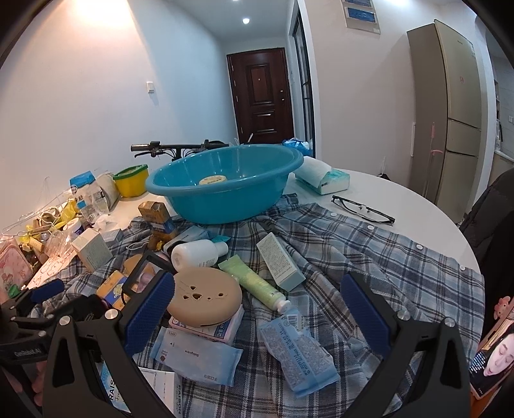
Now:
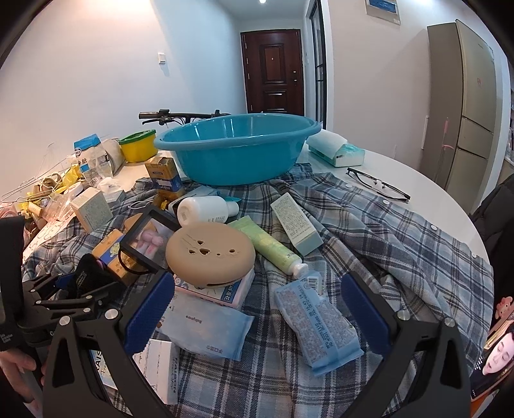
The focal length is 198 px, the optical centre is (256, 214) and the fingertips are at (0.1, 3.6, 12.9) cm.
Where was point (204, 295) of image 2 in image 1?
[200, 332]
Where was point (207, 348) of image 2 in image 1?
[204, 376]
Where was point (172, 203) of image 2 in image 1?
[166, 245]
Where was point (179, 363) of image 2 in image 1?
[182, 390]
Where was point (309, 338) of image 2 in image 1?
[289, 367]
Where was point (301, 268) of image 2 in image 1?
[284, 305]
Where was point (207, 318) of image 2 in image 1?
[203, 352]
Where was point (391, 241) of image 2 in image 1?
[371, 271]
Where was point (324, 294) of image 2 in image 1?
[304, 327]
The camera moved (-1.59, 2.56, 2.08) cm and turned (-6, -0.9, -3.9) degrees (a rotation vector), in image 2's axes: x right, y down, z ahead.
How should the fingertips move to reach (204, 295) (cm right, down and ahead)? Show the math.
In image 1: (200, 332)
Lens distortion: too large to triangulate
Estimated depth ≈ 15.9 cm
Right of the camera ≈ -4.5 cm
Down from the camera ≈ 7.0 cm
From the fingertips = (right, down, depth) - fingertips = (-4.5, 7.0, 15.9) - (0.1, 3.6, 12.9) = (-4.6, 3.4, 3.0) cm
If I closed now, would that point be between the fingertips? no
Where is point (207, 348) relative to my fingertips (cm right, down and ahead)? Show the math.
In image 1: (204, 376)
Lens distortion: too large to triangulate
Estimated depth ≈ 12.1 cm
Right of the camera ≈ -3.6 cm
Down from the camera ≈ 10.0 cm
From the fingertips = (right, down, depth) - fingertips = (-3.6, 10.0, 12.1) - (0.1, 3.6, 12.9) = (-3.7, 6.4, -0.8) cm
If I closed now, would that point be between the fingertips? no
